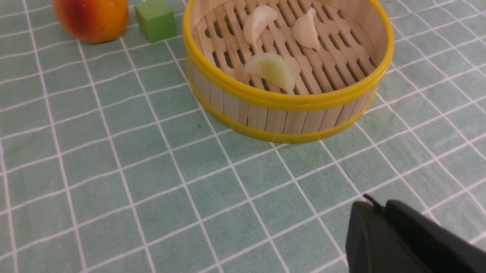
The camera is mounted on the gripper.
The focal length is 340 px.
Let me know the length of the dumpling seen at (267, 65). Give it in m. It's 0.050 m long.
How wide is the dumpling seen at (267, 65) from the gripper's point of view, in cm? My estimate is 2.8 cm.
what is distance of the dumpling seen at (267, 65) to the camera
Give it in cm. Looks like 34.7 cm.
